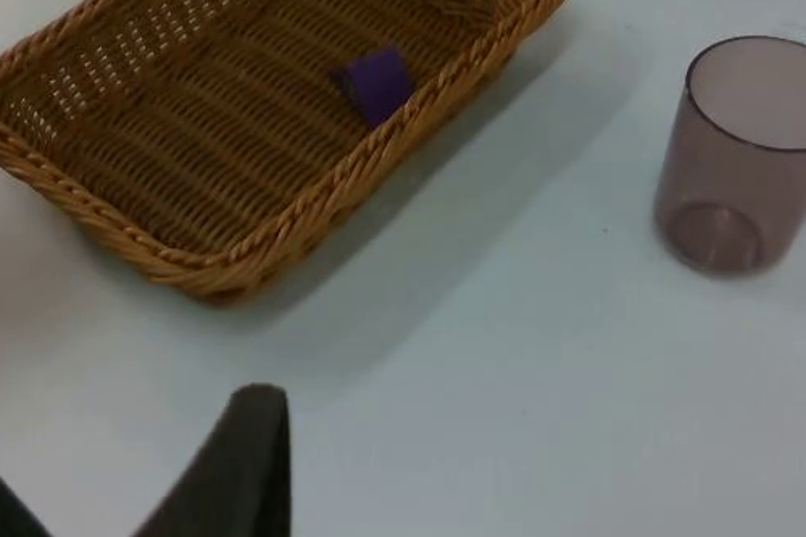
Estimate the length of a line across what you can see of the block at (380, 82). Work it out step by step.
Real size ≈ 3.4 cm
Opposite edges: (350, 101), (405, 68)
Size in pixels = √((405 − 350)² + (101 − 68)²) = 64 px
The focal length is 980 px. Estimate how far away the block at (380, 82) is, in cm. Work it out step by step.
Depth = focal length × real size ÷ size in pixels = 980 × 3.4 ÷ 64 = 52.1 cm
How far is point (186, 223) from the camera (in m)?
0.495
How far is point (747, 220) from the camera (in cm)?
42.4
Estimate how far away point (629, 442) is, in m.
0.415
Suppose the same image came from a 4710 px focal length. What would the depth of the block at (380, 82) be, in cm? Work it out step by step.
Depth = focal length × real size ÷ size in pixels = 4710 × 3.4 ÷ 64 = 250.2 cm
